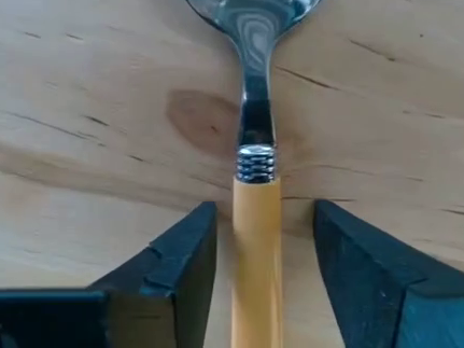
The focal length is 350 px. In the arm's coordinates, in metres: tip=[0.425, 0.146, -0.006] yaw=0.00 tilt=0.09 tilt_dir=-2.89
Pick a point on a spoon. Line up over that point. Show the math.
Spoon: at (254, 122)
Where the gripper would land: (270, 214)
Gap right in the picture ~ -0.005 m
Gap up in the picture ~ 0.033 m
Picture right, in the arm's axes = (cos(yaw), sin(yaw)) = (cos(0.00), sin(0.00)) = (1.000, 0.000)
Picture up, in the arm's axes = (-sin(yaw), cos(yaw)) = (0.000, 1.000)
Move = gap right * picture right + gap up * picture up = -0.005 * (1.000, 0.000) + 0.033 * (0.000, 1.000) = (-0.005, 0.033) m
Target = tip + move = (0.425, 0.146) + (-0.005, 0.033) = (0.420, 0.179) m
Length of the move = sqrt((-0.005)**2 + 0.033**2) = 0.033 m
Lined up before the move (within 0.02 m)? 0.033 >= 0.02, so no
